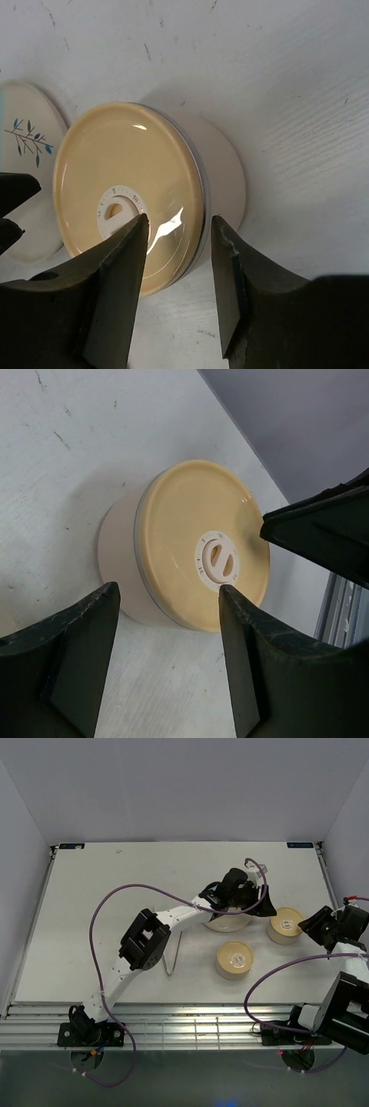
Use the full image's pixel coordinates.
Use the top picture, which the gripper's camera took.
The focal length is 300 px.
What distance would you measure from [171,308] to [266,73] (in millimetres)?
198

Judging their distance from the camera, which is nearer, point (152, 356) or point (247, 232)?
point (247, 232)

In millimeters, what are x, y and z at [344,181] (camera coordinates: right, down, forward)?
(94, -2, 173)

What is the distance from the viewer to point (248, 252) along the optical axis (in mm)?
95

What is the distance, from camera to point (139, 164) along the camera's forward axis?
166 mm

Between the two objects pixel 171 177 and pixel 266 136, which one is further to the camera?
pixel 266 136

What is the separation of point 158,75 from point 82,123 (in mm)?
84

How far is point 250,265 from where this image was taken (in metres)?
0.084

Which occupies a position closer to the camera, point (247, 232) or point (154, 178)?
point (154, 178)

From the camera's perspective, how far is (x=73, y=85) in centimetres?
29.5

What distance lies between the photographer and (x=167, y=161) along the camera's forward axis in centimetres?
15.4

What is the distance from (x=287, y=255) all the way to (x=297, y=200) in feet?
0.123

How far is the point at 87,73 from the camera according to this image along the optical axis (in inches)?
11.18

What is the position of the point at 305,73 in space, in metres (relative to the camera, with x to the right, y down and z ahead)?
(0.073, -0.067, 0.181)

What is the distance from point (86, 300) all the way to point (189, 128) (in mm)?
139

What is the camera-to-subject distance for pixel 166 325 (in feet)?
0.847

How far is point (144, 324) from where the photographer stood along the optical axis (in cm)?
27.2

